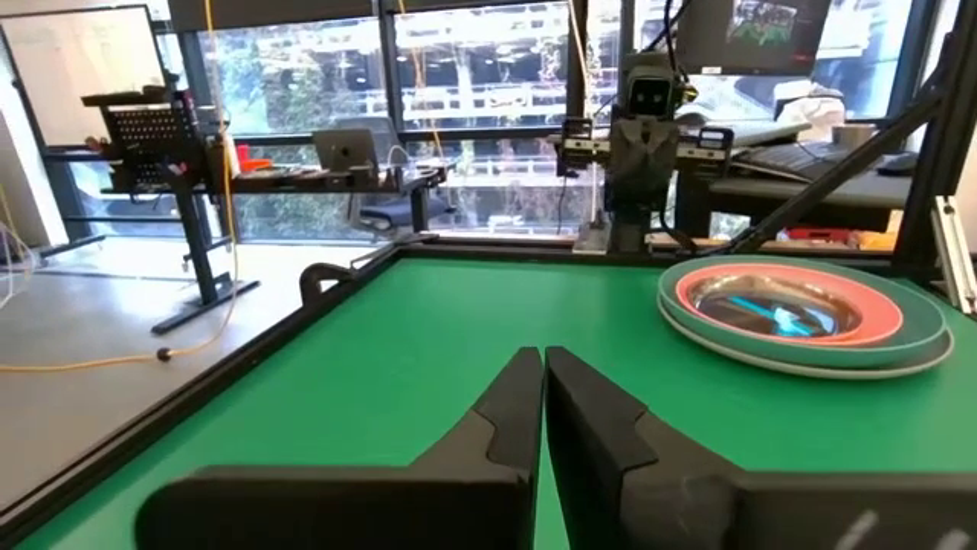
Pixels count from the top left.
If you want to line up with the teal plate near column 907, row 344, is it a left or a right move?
right
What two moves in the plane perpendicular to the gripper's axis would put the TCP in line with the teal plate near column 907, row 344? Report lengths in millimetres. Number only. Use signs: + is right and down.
(331, 132)
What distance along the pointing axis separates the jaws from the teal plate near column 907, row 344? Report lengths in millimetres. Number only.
266
